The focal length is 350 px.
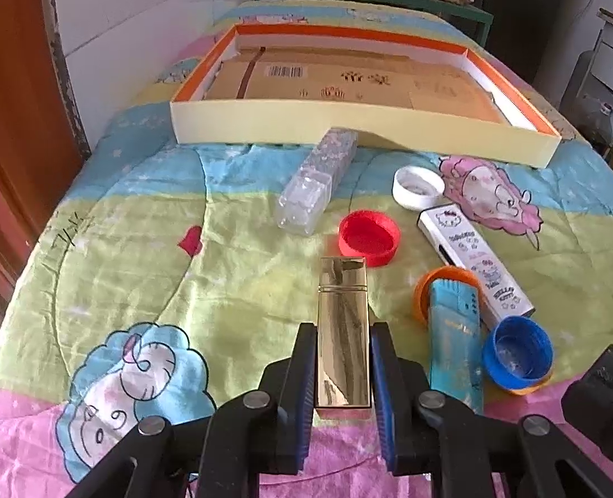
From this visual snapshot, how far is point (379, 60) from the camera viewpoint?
35.4 cm

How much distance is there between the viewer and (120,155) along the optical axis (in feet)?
0.733

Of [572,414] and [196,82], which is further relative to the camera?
[196,82]

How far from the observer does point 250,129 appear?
0.727 ft

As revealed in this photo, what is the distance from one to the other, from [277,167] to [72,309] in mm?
146

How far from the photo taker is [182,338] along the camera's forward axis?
138 mm

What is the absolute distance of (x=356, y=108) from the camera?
8.20 inches

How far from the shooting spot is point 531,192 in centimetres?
21.2

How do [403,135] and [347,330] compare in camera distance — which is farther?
[403,135]

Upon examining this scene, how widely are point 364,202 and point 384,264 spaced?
0.047m

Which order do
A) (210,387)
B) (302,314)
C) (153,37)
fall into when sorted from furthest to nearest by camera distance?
(153,37) > (302,314) > (210,387)

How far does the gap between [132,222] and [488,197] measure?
22.3 cm

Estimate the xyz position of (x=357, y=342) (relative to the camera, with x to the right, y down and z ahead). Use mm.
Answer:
(17, 32, 112)

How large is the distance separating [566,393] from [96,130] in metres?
0.348

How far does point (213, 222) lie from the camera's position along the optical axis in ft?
0.593

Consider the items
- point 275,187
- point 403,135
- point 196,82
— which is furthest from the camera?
point 196,82

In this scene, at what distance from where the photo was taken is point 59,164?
0.203 m

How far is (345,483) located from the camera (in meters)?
0.103

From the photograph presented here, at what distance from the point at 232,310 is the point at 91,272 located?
0.270 ft

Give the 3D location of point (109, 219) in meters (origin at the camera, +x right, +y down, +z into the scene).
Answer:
(-0.118, -0.017, 0.180)

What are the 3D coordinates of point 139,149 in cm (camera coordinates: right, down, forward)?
(-12.6, -7.3, 22.8)

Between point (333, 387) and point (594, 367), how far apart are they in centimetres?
9.3

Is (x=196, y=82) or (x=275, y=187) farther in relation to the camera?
(x=196, y=82)
